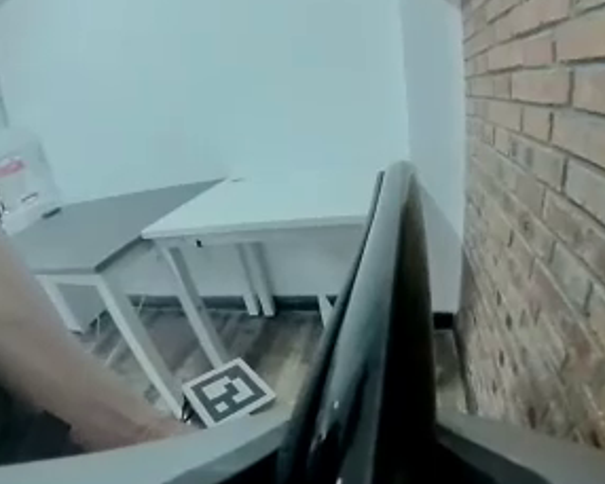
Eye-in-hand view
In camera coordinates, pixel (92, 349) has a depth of 1.82m.
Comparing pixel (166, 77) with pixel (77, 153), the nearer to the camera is pixel (166, 77).
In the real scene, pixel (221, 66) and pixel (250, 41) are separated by 0.16m, point to point.
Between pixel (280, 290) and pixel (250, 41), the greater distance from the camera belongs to pixel (280, 290).
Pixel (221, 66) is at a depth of 1.21m.
